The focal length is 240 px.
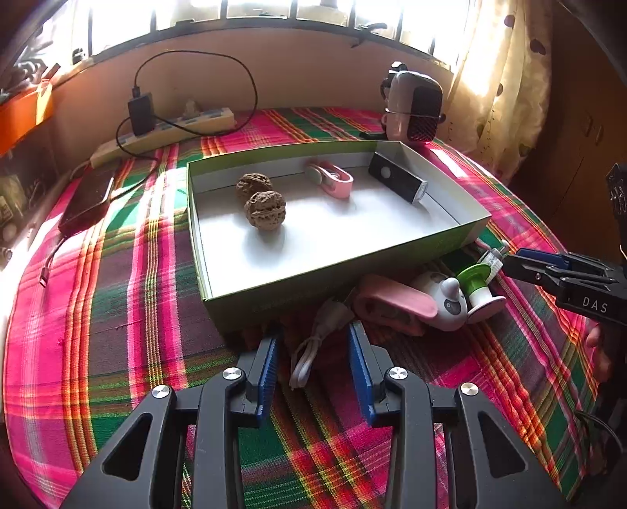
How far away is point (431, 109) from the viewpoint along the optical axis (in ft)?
0.976

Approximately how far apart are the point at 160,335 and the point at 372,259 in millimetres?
130

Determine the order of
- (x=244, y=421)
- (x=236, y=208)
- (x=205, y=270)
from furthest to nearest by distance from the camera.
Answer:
(x=236, y=208)
(x=205, y=270)
(x=244, y=421)

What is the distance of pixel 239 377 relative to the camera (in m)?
0.075

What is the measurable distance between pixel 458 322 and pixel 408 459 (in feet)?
0.342

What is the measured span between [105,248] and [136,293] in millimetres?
75

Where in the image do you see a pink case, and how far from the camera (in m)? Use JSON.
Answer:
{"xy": [392, 304], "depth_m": 0.123}

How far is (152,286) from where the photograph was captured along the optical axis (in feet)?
0.445

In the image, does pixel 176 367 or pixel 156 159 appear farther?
pixel 156 159

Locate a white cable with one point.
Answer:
(310, 352)

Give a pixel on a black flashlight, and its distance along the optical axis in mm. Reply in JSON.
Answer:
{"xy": [398, 182], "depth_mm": 227}

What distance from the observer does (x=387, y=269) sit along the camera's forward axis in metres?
0.147

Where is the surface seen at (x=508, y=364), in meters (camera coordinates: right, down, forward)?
(0.142, 0.071, 0.122)

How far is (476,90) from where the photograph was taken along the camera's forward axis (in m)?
0.466

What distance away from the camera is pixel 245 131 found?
0.325 meters

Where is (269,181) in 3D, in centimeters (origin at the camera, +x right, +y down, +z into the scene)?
(-3.6, -6.9, 18.7)

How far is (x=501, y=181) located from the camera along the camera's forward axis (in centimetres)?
64.3

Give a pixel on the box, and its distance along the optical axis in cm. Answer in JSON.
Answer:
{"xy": [337, 270], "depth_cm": 12.2}

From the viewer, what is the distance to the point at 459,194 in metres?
0.206

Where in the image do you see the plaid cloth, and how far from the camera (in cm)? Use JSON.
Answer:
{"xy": [118, 305], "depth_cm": 12.3}

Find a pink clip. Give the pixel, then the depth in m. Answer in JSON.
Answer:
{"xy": [329, 178], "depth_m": 0.207}

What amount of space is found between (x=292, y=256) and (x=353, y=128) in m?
0.340

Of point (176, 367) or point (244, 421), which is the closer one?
point (244, 421)
